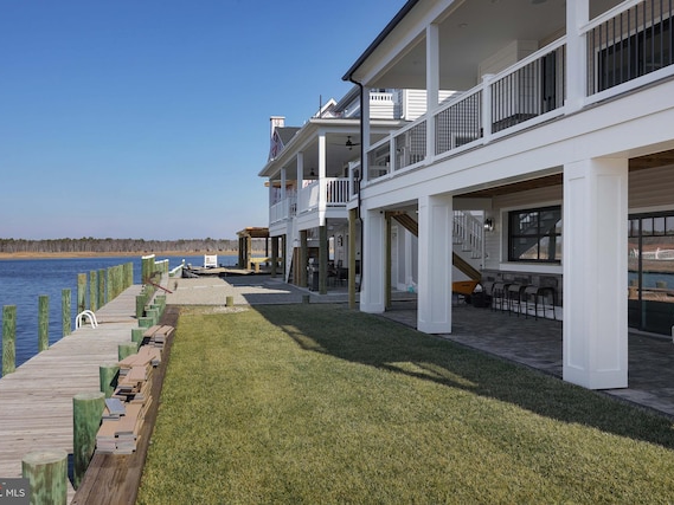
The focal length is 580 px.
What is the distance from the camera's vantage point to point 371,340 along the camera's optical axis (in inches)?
413

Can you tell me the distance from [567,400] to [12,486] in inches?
206

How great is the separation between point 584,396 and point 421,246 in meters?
5.38

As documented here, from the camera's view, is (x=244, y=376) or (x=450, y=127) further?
(x=450, y=127)

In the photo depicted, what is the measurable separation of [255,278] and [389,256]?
1703cm

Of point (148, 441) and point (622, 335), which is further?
point (622, 335)

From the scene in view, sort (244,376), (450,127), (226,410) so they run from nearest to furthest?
(226,410)
(244,376)
(450,127)

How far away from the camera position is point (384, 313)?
1458 cm

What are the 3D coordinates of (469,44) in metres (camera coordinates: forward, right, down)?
(12.68, 2.86, -4.50)

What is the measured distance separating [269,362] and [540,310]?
7103 millimetres

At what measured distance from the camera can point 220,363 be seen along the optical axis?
8.57 m

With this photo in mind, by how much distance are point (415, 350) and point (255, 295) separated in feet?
38.6

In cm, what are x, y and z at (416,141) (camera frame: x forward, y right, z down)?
(1326, 179, -252)

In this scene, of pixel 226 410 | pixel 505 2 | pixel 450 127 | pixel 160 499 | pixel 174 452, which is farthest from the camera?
pixel 450 127

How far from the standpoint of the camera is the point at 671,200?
32.4ft

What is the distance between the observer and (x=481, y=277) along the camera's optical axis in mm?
16338

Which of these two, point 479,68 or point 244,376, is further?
point 479,68

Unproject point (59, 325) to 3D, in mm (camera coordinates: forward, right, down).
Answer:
(20163, -9642, 2555)

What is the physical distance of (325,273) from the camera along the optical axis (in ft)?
65.6

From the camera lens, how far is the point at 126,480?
399 centimetres

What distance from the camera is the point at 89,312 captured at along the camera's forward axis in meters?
14.6

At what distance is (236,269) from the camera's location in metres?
42.3

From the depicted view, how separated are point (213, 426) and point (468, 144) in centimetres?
610
